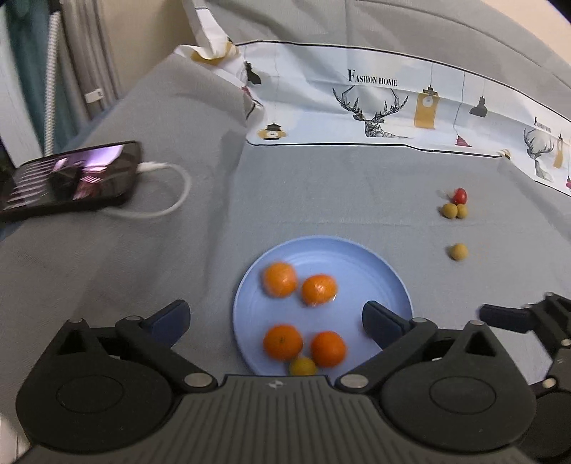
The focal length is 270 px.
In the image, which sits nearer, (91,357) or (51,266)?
(91,357)

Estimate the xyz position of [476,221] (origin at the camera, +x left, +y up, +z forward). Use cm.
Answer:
(-36.4, 3.1, 38.9)

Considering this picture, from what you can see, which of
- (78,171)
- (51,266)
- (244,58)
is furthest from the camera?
(244,58)

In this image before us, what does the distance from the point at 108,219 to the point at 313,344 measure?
220 mm

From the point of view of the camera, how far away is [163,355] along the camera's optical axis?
6.9 centimetres

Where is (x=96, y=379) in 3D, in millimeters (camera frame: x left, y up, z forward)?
(47, -37, 50)

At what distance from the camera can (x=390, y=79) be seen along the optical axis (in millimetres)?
496

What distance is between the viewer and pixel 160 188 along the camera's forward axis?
21.8cm

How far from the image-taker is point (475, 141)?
0.531 metres

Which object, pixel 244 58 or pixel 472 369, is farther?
pixel 244 58

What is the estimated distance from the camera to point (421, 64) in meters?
0.457

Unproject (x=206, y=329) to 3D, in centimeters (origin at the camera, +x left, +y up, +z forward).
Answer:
(7.0, -8.8, 24.1)

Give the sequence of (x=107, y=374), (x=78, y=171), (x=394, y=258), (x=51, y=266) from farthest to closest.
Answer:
(x=394, y=258)
(x=78, y=171)
(x=51, y=266)
(x=107, y=374)

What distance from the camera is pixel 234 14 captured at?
1.354ft

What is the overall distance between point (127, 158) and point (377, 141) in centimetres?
48.2

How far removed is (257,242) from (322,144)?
0.905 ft

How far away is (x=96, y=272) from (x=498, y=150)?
2.706ft

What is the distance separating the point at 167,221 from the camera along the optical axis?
0.229m

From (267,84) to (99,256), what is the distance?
0.502 m

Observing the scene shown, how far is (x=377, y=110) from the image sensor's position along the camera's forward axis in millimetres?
557

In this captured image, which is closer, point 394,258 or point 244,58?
point 394,258

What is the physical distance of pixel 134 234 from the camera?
19.0cm

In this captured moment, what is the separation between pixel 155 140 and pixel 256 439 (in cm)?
28.3
